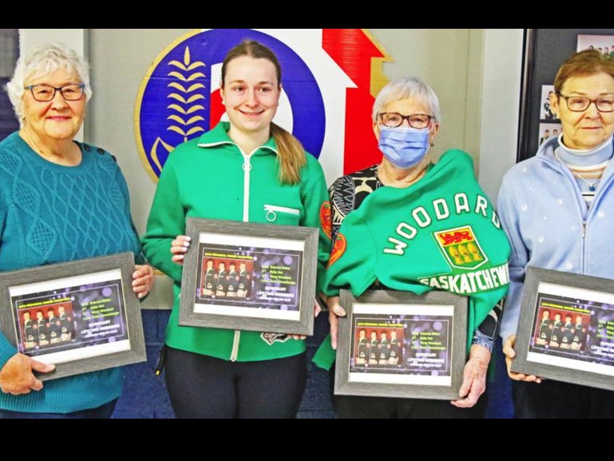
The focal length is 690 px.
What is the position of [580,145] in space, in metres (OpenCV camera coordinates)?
(1.02, -0.32, 2.55)

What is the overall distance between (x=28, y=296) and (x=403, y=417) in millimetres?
1438

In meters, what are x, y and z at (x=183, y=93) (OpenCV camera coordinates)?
(-0.52, -0.58, 2.91)

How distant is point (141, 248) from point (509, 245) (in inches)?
55.3

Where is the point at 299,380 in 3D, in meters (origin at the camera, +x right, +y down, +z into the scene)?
(-0.03, 0.59, 2.71)

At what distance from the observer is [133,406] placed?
121 inches

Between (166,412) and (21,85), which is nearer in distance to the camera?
(21,85)

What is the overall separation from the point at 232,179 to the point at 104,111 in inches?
30.2

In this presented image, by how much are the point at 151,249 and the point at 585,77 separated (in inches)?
68.3

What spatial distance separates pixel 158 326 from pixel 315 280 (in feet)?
2.88

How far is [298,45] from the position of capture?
2912mm

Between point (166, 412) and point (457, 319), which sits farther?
point (166, 412)

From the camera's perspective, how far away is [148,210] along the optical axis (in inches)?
120

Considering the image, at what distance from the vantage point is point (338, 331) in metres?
2.60

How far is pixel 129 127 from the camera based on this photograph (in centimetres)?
296

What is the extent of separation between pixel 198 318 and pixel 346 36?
1.34m

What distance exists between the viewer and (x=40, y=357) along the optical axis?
2463 mm

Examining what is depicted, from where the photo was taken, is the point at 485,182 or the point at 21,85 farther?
the point at 485,182

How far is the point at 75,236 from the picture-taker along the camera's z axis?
2.44m

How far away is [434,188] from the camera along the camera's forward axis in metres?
2.55

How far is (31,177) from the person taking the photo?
2391 millimetres
